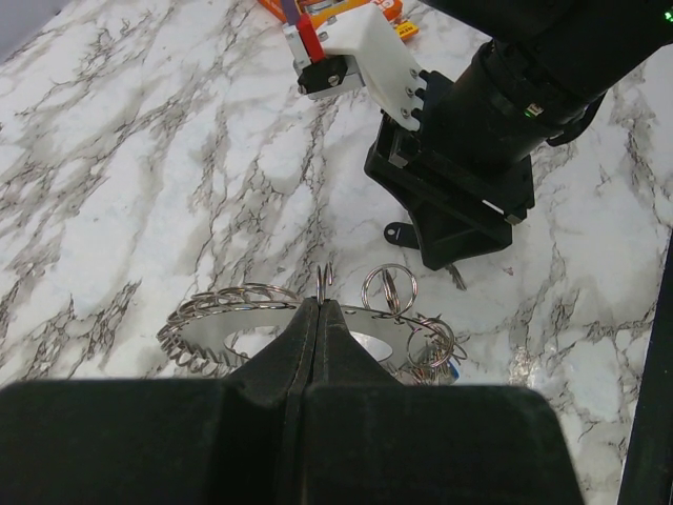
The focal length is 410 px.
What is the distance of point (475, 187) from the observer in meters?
0.225

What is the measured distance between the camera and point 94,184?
38.7 centimetres

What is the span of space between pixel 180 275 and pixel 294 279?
0.097m

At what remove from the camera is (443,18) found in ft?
1.524

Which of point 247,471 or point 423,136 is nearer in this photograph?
point 247,471

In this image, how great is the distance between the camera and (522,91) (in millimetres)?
184

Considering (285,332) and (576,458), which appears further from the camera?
(576,458)

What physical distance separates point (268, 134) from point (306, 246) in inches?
5.19

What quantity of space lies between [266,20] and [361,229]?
11.96 inches

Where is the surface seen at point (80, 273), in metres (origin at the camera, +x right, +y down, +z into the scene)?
(-0.220, 0.013, 0.348)

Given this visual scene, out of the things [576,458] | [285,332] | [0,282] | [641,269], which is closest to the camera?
[285,332]

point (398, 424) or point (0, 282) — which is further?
point (0, 282)

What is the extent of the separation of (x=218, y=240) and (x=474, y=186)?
22.1 cm

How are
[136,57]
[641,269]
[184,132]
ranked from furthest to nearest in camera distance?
[136,57] → [184,132] → [641,269]

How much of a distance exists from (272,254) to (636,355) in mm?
285

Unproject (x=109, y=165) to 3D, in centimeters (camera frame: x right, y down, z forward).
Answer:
(-22.3, -8.9, 39.7)

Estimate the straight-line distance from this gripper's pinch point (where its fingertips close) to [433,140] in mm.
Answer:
116

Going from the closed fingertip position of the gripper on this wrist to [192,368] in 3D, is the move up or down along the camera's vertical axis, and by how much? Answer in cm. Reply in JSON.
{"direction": "down", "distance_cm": 6.4}

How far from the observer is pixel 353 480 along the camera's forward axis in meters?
0.029

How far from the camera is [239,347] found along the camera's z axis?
313 millimetres

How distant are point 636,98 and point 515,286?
0.813 ft

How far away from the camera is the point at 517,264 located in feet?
1.083

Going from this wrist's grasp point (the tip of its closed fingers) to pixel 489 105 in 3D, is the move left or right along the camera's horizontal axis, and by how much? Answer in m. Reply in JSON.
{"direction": "right", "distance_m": 0.079}

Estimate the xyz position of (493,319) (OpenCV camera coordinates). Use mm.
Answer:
(117, 47, 312)

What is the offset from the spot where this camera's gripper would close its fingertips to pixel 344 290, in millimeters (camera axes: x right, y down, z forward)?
(10, 8, 179)

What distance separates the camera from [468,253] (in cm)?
28.1

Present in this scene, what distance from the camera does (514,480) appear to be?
0.029 meters
